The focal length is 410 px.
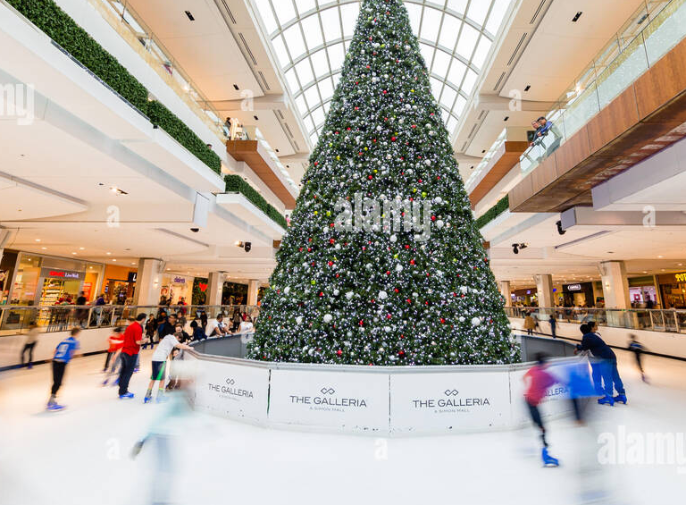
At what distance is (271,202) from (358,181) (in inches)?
757

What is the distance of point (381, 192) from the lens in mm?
6327

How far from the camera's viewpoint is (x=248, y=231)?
57.4ft

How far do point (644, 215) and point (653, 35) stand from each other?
6.03m

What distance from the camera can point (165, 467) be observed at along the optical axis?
324 cm

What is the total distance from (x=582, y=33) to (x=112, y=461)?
17821 mm

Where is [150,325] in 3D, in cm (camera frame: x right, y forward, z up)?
(-611, 1404, -241)

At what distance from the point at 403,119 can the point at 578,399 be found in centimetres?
475

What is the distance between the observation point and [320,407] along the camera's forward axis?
546 centimetres

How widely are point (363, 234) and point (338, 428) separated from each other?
107 inches

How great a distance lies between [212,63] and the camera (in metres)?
17.8

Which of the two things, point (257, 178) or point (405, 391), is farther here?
point (257, 178)

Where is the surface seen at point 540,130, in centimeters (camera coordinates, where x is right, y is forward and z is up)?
(532, 1044, 320)

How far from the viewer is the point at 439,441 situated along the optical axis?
4.93m

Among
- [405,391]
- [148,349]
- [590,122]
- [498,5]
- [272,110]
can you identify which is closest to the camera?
[405,391]

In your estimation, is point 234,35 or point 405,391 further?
point 234,35

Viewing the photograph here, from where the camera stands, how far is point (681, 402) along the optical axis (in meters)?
6.65

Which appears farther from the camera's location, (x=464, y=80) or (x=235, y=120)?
(x=464, y=80)

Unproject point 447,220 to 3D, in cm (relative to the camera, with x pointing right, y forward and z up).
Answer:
(167, 625, 49)

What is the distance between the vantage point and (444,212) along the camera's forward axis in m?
6.28

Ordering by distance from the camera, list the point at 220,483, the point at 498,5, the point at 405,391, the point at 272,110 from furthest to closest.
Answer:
the point at 272,110
the point at 498,5
the point at 405,391
the point at 220,483

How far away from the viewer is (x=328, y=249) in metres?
6.29

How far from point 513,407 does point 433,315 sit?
5.30 feet
